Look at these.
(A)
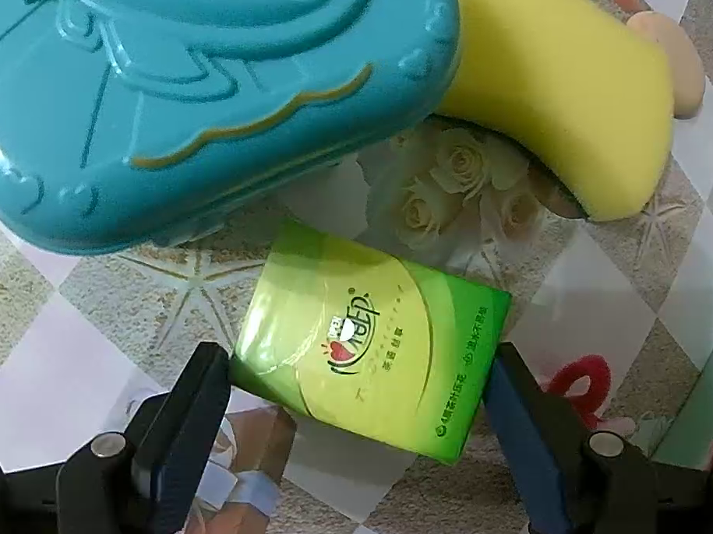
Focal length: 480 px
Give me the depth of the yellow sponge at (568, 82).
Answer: 135 mm
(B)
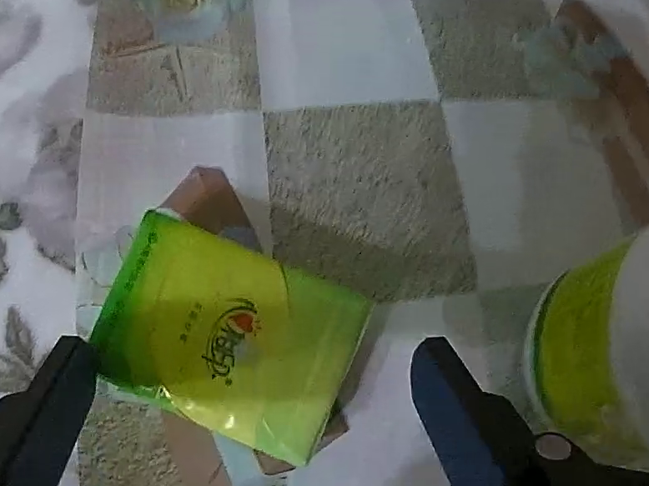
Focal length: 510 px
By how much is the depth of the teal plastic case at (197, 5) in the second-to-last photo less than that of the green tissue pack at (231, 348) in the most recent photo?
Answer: 62 mm
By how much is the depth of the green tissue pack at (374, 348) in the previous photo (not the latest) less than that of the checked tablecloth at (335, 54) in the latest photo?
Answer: 70 mm
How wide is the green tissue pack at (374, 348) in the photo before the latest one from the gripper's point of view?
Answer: 56 mm
